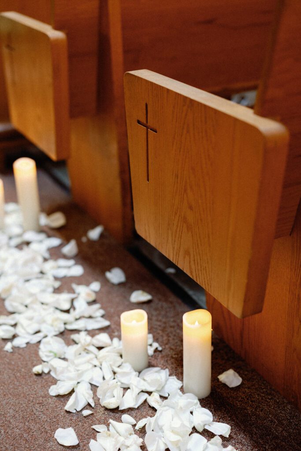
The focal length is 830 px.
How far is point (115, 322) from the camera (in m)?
1.892
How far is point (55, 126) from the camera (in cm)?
202.4
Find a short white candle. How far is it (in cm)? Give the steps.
Location: (197, 352)
Endpoints: (196, 310), (198, 397)
Span in the image = √((198 − 196)² + (397 − 310)²) = 87 px
Actual span ≈ 17.1 cm
Depth = focal length × actual span ÷ span in the image = 830 × 17.1 ÷ 87 = 163.1 cm
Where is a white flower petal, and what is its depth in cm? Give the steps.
Location: (219, 428)
Endpoints: (205, 425), (230, 431)
Span in the image = √((230 − 205)² + (431 − 425)²) = 26 px
Actual span ≈ 5.0 cm
Depth = focal length × actual span ÷ span in the image = 830 × 5.0 ÷ 26 = 159.6 cm
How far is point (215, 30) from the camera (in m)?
2.061
